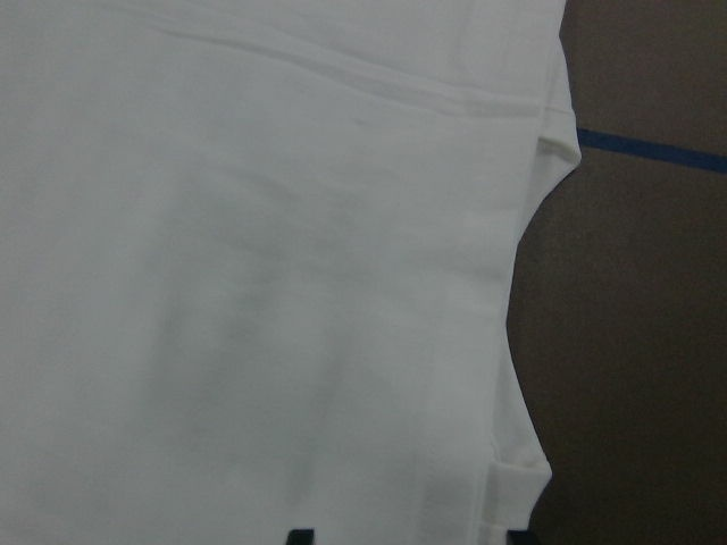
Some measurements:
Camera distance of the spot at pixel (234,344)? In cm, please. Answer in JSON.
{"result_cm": 20.9}

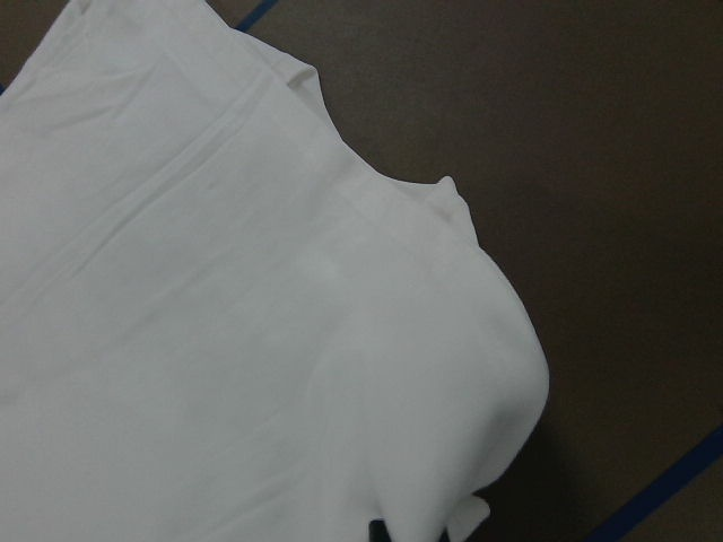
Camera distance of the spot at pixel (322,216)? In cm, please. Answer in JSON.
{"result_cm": 30.9}

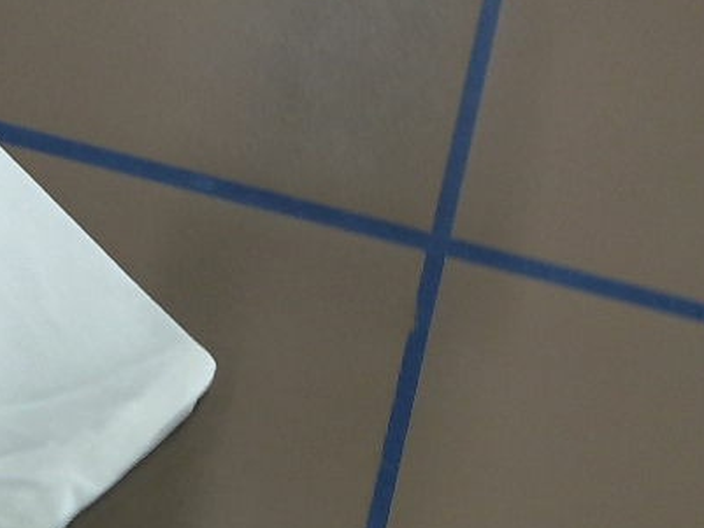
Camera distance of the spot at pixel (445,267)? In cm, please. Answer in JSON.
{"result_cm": 40.9}

